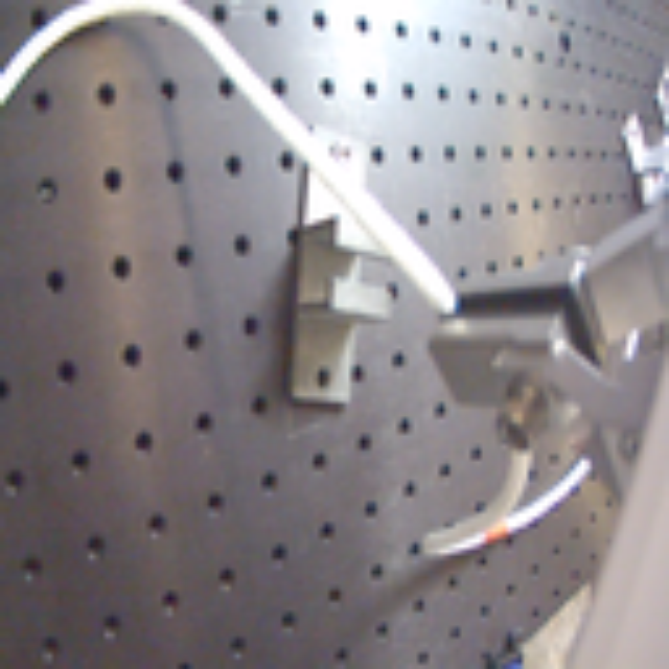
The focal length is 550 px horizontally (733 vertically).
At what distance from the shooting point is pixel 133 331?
0.189 meters

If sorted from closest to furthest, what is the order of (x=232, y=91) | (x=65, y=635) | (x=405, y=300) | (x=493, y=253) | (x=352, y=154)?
(x=65, y=635) < (x=232, y=91) < (x=352, y=154) < (x=405, y=300) < (x=493, y=253)

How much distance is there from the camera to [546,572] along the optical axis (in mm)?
332

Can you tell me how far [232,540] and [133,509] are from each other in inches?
1.66

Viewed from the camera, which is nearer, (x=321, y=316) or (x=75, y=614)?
(x=75, y=614)

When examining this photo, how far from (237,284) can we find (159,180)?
1.71 inches

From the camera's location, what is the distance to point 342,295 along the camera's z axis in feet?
0.678

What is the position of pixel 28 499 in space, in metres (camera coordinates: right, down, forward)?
(-0.108, 0.042, 0.167)

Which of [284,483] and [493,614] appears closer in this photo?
[284,483]

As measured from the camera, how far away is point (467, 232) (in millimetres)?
286

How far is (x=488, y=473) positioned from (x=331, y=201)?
0.148 m

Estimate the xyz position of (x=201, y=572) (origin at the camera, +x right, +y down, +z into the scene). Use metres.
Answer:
(-0.054, 0.069, 0.204)

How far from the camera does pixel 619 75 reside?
396 mm

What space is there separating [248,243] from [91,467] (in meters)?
0.090

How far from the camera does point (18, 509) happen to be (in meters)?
0.165

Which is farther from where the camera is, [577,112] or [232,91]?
[577,112]

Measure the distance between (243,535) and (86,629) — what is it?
6.9 cm

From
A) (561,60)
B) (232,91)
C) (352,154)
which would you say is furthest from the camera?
(561,60)

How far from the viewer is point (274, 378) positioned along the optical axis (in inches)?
8.73

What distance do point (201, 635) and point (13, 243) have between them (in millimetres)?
133

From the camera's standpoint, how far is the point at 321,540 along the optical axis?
235 millimetres

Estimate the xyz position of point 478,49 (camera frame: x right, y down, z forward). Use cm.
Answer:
(8.0, -12.5, 29.3)

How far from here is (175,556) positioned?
0.198 meters
